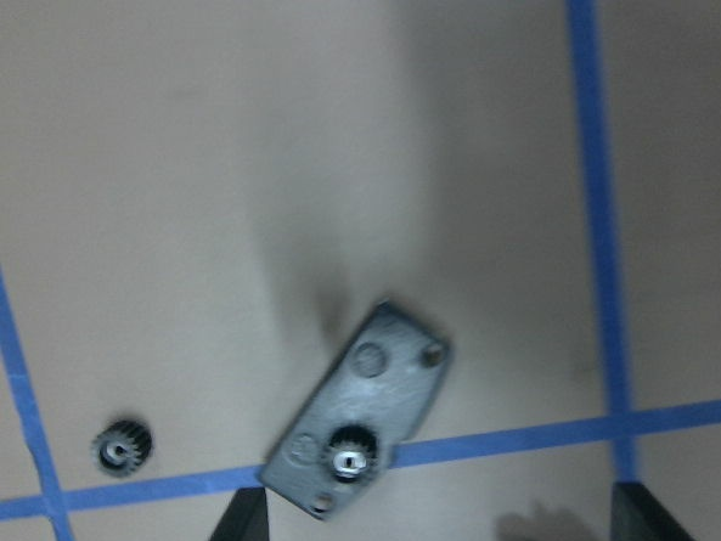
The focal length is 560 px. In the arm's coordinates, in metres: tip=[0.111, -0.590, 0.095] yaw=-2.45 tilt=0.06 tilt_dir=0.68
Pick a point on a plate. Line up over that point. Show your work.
Plate: pixel (358, 410)
Where the gripper would land: (435, 402)
Offset right in the image ≈ -0.033 m
Offset up in the image ≈ -0.002 m
Image right, in the arm's axes = (cos(yaw), sin(yaw)) = (cos(-2.45), sin(-2.45)) = (-0.770, -0.638)
Image up, in the arm's axes = (-sin(yaw), cos(yaw)) = (0.638, -0.770)
Move = offset right * image right + offset up * image up = -0.033 * (-0.770, -0.638) + (-0.002) * (0.638, -0.770) = (0.024, 0.023) m
Goal = tip + move = (0.111, -0.590) + (0.024, 0.023) = (0.135, -0.567) m
Length of the move = sqrt(0.024^2 + 0.023^2) = 0.033 m
Already lined up (within 0.02 m)? 0.033 >= 0.02, so no
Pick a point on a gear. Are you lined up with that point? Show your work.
Gear: pixel (122, 445)
Where the gripper would land: (435, 402)
Offset right in the image ≈ -0.142 m
Offset up in the image ≈ -0.019 m
Image right, in the arm's axes = (cos(yaw), sin(yaw)) = (cos(-2.45), sin(-2.45)) = (-0.770, -0.638)
Image up, in the arm's axes = (-sin(yaw), cos(yaw)) = (0.638, -0.770)
Move = offset right * image right + offset up * image up = -0.142 * (-0.770, -0.638) + (-0.019) * (0.638, -0.770) = (0.097, 0.105) m
Goal = tip + move = (0.111, -0.590) + (0.097, 0.105) = (0.208, -0.485) m
Length of the move = sqrt(0.097^2 + 0.105^2) = 0.143 m
Lined up (within 0.02 m)? 0.143 >= 0.02, so no
